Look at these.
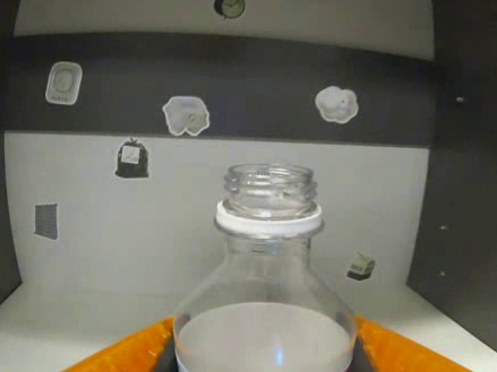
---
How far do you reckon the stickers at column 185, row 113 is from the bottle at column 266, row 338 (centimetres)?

28.3

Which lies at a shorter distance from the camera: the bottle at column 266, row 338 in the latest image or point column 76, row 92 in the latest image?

bottle at column 266, row 338 in the latest image

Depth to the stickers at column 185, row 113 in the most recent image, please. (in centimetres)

34.0

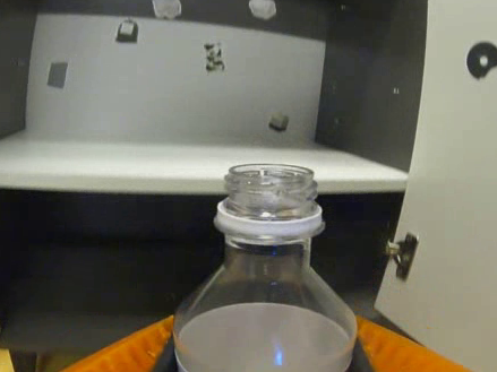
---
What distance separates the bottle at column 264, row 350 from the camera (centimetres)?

9.7

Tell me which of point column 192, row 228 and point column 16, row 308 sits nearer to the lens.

point column 16, row 308

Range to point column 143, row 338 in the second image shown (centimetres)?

12.0

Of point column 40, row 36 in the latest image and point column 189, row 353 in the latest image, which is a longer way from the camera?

point column 40, row 36 in the latest image

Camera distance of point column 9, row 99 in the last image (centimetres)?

38.1

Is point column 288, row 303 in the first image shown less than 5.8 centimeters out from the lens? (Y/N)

N

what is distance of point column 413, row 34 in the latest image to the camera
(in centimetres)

37.1

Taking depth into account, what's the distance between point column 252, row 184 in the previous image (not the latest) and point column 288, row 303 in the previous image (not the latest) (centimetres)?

4.2

